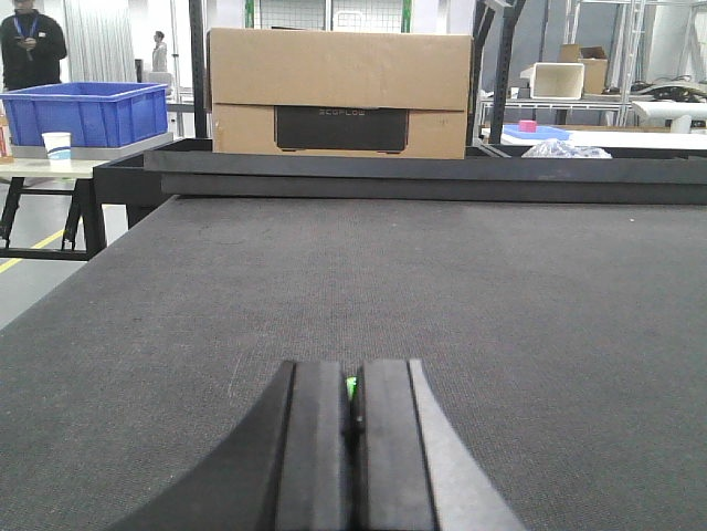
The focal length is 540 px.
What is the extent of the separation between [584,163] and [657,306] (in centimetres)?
45.4

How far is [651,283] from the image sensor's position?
24.31 inches

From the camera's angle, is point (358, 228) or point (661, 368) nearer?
point (661, 368)

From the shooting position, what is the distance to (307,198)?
0.97 metres

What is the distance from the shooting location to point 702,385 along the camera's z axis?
42.2 cm

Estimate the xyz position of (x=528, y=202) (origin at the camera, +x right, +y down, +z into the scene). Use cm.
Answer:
(33.1, -6.8, 96.6)

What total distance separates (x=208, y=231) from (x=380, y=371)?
0.71 m

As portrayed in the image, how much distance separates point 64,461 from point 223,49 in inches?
28.66

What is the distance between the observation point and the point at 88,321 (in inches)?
19.95

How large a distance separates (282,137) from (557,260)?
0.49 metres

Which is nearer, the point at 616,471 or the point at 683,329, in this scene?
the point at 616,471

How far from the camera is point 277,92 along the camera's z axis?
91.9 cm

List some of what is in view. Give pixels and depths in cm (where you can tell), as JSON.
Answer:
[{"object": "person", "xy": [29, 44]}, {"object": "large cardboard box", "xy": [338, 89], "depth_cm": 92.1}, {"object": "blue bin", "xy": [83, 111], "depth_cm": 139.5}, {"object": "paper cup", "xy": [56, 145], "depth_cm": 134.7}, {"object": "block", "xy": [349, 387], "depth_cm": 10.0}]

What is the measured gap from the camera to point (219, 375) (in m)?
0.42

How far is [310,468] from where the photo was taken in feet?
0.26

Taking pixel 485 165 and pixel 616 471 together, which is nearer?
pixel 616 471

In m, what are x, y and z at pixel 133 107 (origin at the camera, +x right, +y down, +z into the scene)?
(-0.563, -0.362, 1.490)

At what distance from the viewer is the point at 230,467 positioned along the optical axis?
75 millimetres
